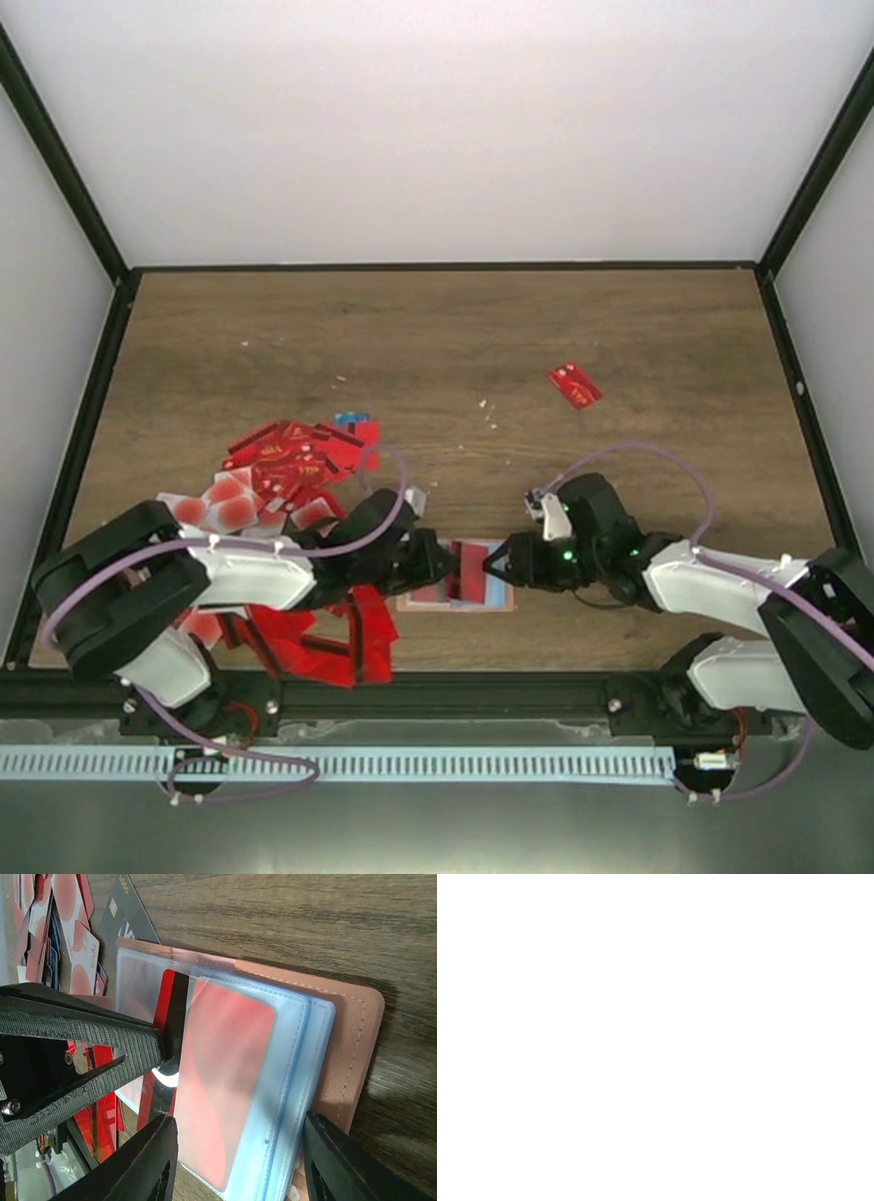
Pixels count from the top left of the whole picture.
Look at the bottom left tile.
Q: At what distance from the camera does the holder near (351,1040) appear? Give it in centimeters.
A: 8.5cm
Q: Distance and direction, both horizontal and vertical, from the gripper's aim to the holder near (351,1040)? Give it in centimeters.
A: right 3.2cm / up 3.1cm
